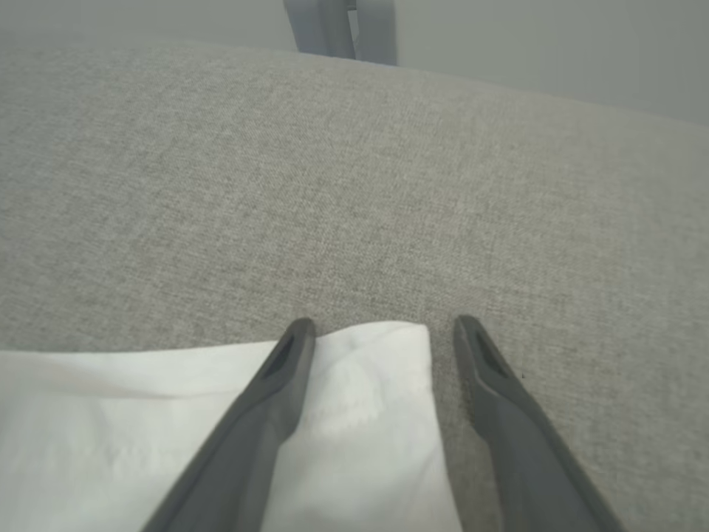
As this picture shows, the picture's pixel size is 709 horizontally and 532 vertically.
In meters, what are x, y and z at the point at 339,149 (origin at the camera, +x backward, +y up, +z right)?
(-0.148, 0.046, -0.006)

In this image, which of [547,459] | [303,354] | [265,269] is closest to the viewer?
[547,459]

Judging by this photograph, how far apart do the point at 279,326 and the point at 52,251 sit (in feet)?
0.311

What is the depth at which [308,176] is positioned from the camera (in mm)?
141

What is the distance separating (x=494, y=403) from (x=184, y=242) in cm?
11.5

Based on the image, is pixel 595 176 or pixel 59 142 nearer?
pixel 595 176

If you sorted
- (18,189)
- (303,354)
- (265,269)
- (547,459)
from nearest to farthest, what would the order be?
1. (547,459)
2. (303,354)
3. (265,269)
4. (18,189)

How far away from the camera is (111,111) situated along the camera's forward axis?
177mm

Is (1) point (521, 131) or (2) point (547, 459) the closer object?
(2) point (547, 459)

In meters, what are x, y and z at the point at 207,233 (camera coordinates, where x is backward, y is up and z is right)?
(-0.135, 0.012, -0.052)

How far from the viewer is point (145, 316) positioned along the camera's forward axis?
4.77 inches

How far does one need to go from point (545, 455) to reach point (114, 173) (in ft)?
0.579

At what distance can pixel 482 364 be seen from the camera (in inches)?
3.15

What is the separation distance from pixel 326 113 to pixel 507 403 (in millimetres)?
135

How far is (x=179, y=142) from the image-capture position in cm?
15.8

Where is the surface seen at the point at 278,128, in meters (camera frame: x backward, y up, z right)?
(-0.156, 0.056, -0.031)

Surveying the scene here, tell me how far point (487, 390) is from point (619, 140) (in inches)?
4.85

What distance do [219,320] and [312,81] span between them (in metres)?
0.117

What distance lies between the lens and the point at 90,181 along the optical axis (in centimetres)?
15.5

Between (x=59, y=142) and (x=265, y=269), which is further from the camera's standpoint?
(x=59, y=142)

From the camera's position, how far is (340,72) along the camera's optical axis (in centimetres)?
17.4

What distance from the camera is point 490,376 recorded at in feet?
0.252

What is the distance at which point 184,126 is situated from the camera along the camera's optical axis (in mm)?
162
